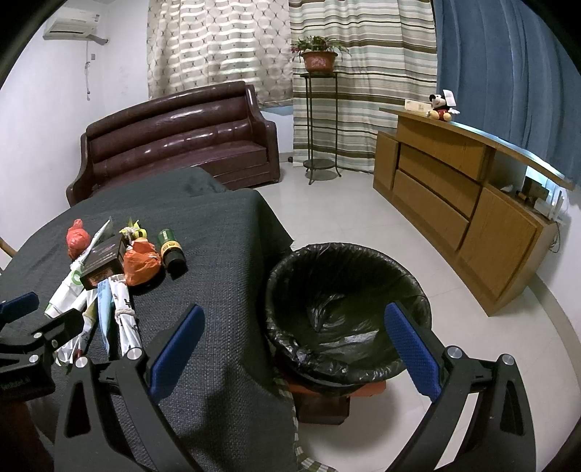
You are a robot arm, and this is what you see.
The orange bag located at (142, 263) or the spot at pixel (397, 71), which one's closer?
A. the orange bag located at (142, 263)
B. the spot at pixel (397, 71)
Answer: A
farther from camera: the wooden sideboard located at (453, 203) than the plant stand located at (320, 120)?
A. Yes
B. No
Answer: B
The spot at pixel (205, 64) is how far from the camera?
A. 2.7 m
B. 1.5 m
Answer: B
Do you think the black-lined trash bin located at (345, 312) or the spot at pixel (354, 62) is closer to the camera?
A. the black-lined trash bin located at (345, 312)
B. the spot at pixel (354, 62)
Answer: A
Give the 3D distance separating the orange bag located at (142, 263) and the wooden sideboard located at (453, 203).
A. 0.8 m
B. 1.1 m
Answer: B
